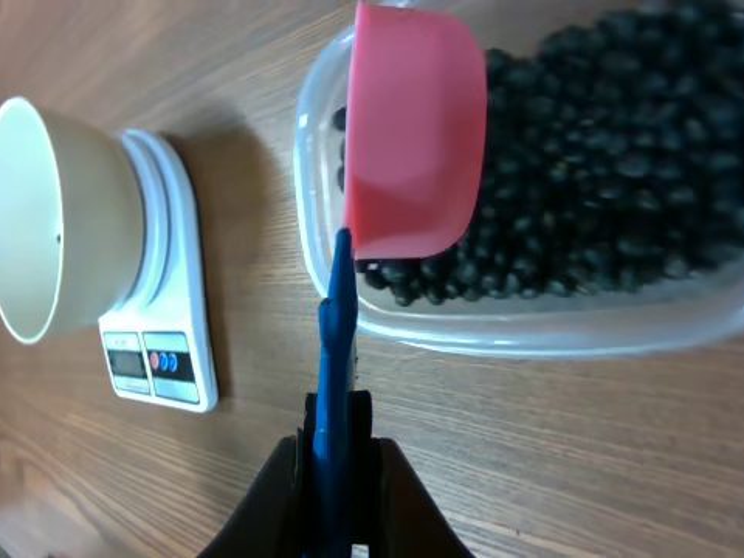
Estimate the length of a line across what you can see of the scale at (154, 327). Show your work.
True size ~ 21.5 cm
Opposite edges: (133, 130), (163, 406)
Size in the image = sqrt((163 - 133)**2 + (406 - 130)**2) = 278 px
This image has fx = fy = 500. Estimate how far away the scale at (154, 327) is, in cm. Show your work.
Distance = focal length * true size / size in the image = 500 * 21.5 / 278 = 38.7 cm
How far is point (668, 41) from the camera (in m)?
0.152
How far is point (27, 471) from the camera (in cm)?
70.7
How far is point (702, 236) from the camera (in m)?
0.149
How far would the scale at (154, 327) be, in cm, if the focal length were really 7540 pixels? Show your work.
Distance = focal length * true size / size in the image = 7540 * 21.5 / 278 = 583.1 cm
